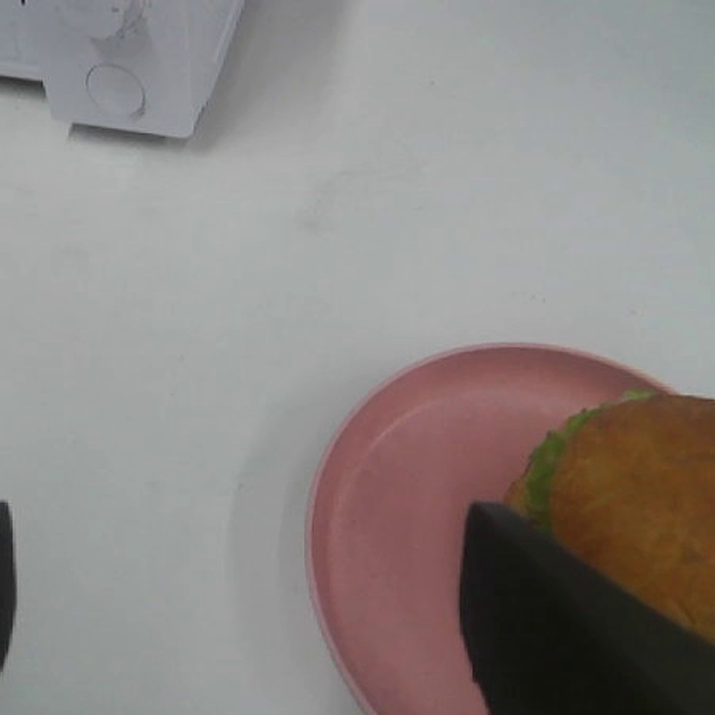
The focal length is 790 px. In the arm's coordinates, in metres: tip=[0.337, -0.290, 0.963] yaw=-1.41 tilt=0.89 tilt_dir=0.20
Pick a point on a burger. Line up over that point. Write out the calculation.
Burger: at (661, 493)
Spot straight below the gripper: (255, 713)
Error right in the picture ≈ 0.139 m
Error up in the picture ≈ 0.059 m
Picture right, in the arm's axes = (cos(yaw), sin(yaw)) = (cos(-1.41), sin(-1.41)) = (0.160, -0.987)
Picture up, in the arm's axes = (-sin(yaw), cos(yaw)) = (0.987, 0.160)
Move = error right · picture right + error up · picture up = 0.139 · (0.160, -0.987) + 0.059 · (0.987, 0.160) = (0.080, -0.128) m
New position = tip + move = (0.337, -0.290) + (0.080, -0.128) = (0.417, -0.418) m
Length of the move = √(0.080² + (-0.128)²) = 0.151 m
Lined up before the move (within 0.02 m)? 0.151 ≥ 0.02, so no
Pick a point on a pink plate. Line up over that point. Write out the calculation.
Pink plate: at (408, 525)
Spot straight below the gripper: (255, 713)
Error right in the picture ≈ 0.069 m
Error up in the picture ≈ 0.075 m
Picture right, in the arm's axes = (cos(yaw), sin(yaw)) = (cos(-1.41), sin(-1.41)) = (0.160, -0.987)
Picture up, in the arm's axes = (-sin(yaw), cos(yaw)) = (0.987, 0.160)
Move = error right · picture right + error up · picture up = 0.069 · (0.160, -0.987) + 0.075 · (0.987, 0.160) = (0.085, -0.056) m
New position = tip + move = (0.337, -0.290) + (0.085, -0.056) = (0.422, -0.346) m
Length of the move = √(0.085² + (-0.056)²) = 0.102 m
Lined up before the move (within 0.02 m)? 0.102 ≥ 0.02, so no
